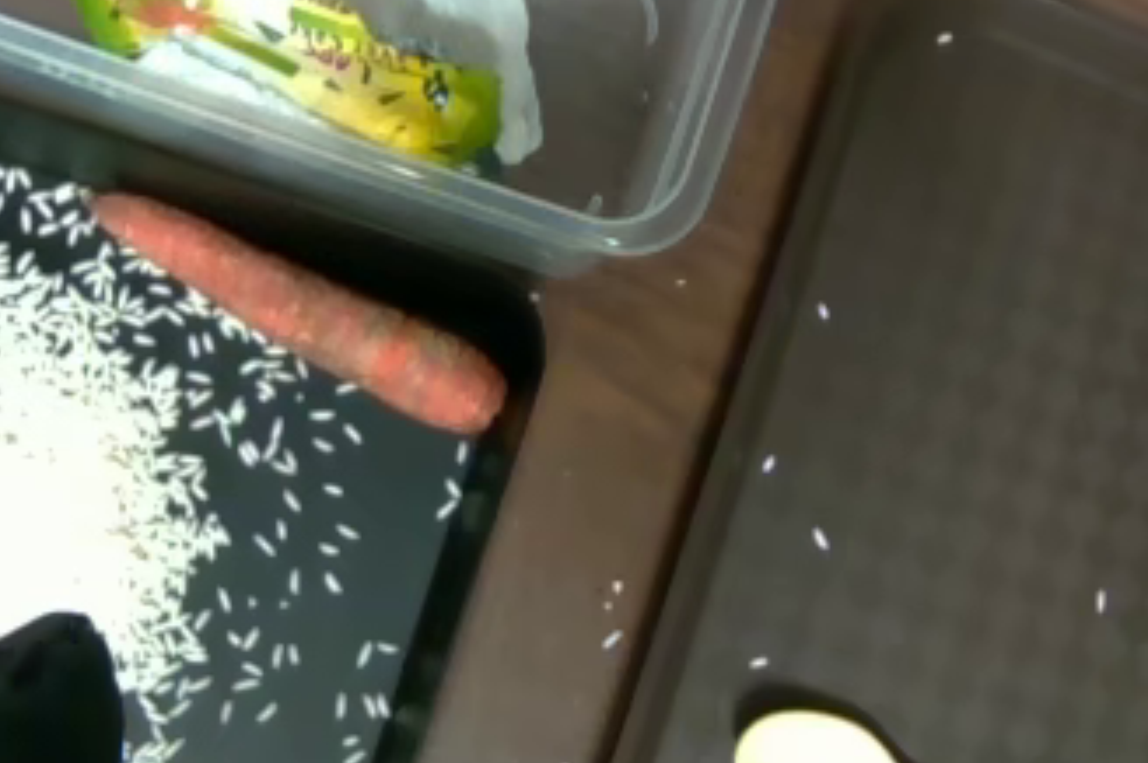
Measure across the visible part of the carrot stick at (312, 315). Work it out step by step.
Physical span ≈ 13.0 cm
Endpoints: (95, 207), (499, 409)
Span in the image = √((499 − 95)² + (409 − 207)²) = 452 px
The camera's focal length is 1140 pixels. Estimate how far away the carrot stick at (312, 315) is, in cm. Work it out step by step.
Depth = focal length × physical span / span in the image = 1140 × 13.0 / 452 = 32.8 cm
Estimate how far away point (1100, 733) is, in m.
0.35
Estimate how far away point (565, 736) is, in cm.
32.9
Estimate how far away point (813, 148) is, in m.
0.37
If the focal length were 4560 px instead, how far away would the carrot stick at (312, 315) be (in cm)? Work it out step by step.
Depth = focal length × physical span / span in the image = 4560 × 13.0 / 452 = 131.2 cm
